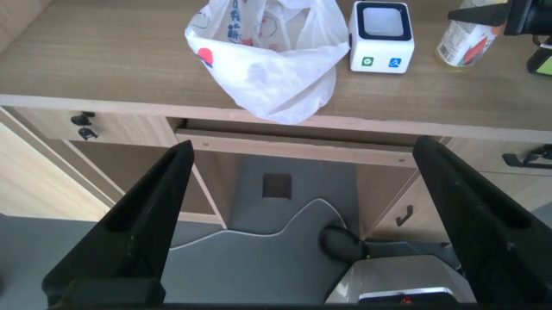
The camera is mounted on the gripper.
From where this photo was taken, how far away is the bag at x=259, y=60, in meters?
roughly 0.390 m
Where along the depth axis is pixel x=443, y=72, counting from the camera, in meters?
roughly 0.505 m
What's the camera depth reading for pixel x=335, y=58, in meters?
roughly 0.453 m
